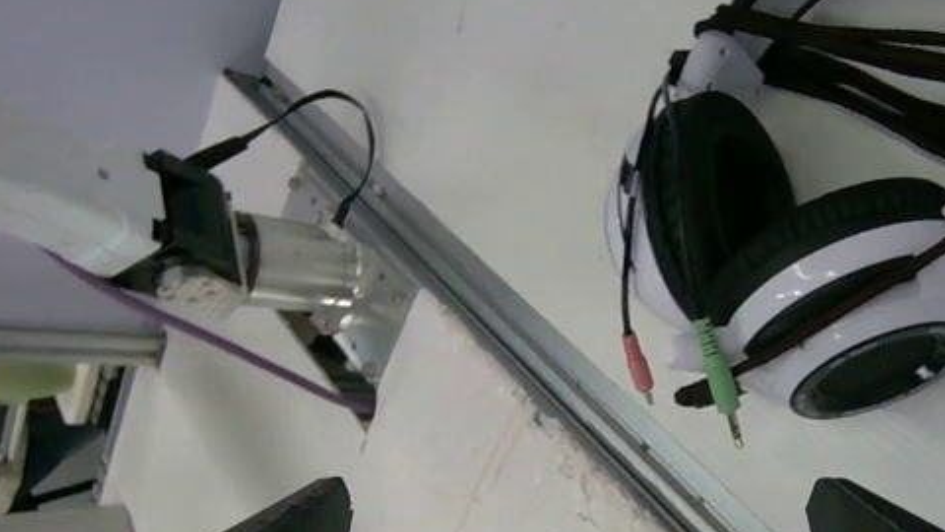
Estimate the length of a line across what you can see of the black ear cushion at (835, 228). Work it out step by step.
Real span ≈ 8.1 cm
Edge pixels: (709, 291), (931, 181)
Span in the image = √((931 − 709)² + (291 − 181)²) = 248 px
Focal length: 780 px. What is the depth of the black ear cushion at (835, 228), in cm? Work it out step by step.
Depth = focal length × real span ÷ span in the image = 780 × 8.1 ÷ 248 = 25.5 cm
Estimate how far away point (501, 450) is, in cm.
47.3
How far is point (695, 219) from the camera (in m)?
0.284
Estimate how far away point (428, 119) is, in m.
0.535
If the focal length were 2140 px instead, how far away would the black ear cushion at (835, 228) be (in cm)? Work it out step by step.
Depth = focal length × real span ÷ span in the image = 2140 × 8.1 ÷ 248 = 69.9 cm
